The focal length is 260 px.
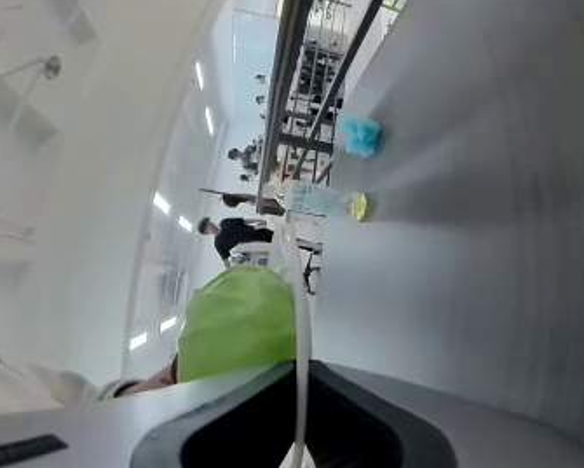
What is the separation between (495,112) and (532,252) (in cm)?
15.5

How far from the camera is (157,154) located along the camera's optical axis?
2.949 meters

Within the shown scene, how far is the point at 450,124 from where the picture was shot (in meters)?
0.299

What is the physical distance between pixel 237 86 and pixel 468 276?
5.405 m

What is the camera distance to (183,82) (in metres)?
3.112

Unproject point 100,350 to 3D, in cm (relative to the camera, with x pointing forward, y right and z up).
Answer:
(249.7, -220.7, -132.1)

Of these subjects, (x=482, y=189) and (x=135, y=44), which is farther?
(x=135, y=44)

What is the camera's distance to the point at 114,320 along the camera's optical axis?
2.605m

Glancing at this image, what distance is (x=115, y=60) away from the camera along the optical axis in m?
2.688

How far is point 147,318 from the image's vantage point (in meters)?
3.797

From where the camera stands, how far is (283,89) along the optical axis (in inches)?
36.62

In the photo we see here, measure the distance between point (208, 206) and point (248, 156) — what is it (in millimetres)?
1344

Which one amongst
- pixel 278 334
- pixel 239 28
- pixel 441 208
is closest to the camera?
pixel 278 334

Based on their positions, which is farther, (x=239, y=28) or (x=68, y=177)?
(x=239, y=28)

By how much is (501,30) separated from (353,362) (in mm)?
554

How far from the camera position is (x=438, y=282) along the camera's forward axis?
0.936 feet

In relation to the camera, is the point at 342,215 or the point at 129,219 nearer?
the point at 342,215

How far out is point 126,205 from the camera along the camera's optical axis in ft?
9.041

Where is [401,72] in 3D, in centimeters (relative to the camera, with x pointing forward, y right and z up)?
(44.7, 21.4, 31.9)

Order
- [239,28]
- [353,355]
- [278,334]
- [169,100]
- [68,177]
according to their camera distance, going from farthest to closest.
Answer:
[239,28] > [169,100] > [68,177] > [353,355] > [278,334]

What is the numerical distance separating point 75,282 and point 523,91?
352.5 centimetres

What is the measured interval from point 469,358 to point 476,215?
0.481 feet

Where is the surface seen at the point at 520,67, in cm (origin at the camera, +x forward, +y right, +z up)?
(18.6, 22.9, 16.9)
